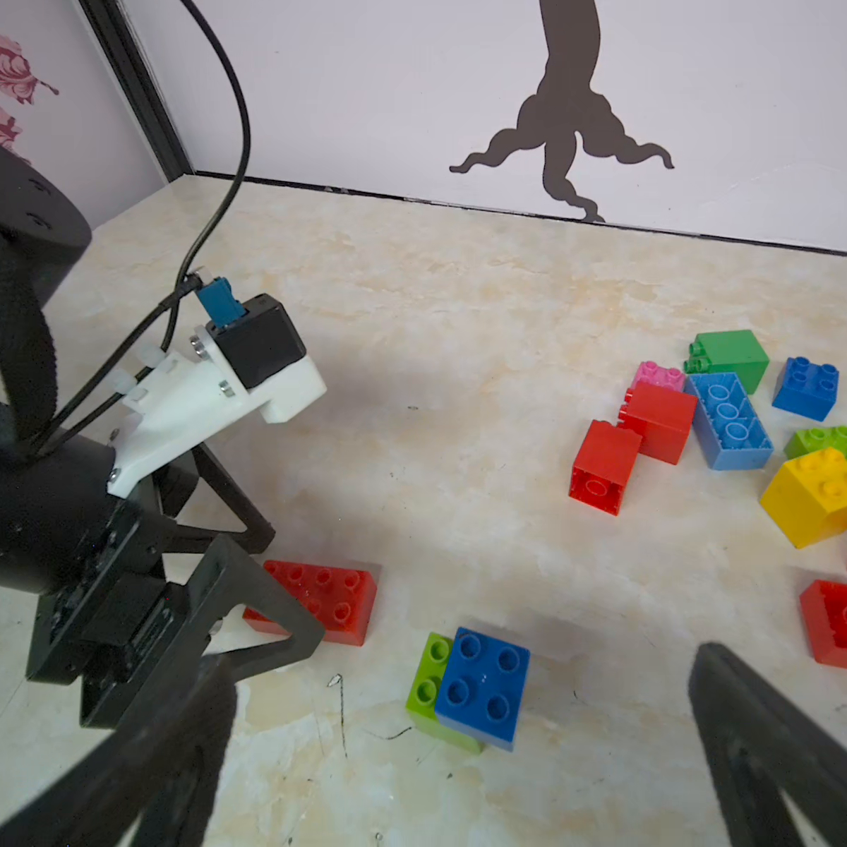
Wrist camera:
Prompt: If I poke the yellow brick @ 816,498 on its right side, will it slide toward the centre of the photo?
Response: Yes.

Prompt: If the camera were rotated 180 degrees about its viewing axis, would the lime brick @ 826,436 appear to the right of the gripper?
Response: No.

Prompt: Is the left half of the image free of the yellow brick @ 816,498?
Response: Yes.

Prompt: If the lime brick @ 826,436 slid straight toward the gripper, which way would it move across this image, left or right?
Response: Left.

